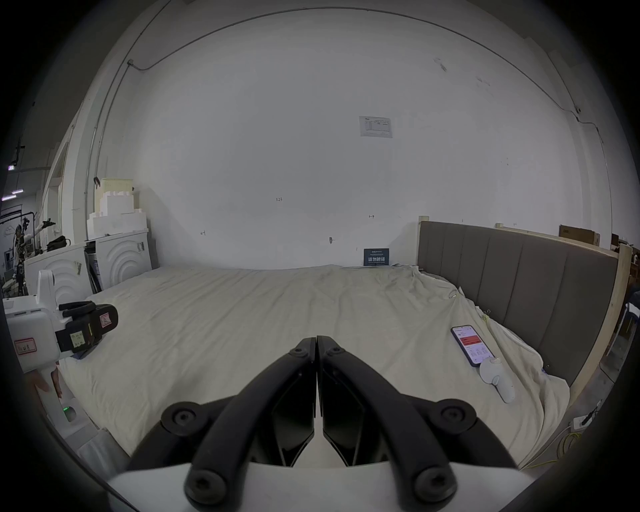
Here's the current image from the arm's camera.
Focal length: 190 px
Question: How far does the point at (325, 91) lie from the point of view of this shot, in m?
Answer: 1.019 metres

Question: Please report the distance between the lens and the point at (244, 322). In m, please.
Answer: 0.570 metres

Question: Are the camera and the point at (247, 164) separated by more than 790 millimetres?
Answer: yes

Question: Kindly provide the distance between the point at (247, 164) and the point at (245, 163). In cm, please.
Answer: 2.6 centimetres

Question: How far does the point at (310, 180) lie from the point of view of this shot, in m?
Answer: 1.177 metres

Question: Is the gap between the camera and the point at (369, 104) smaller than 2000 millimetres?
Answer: yes

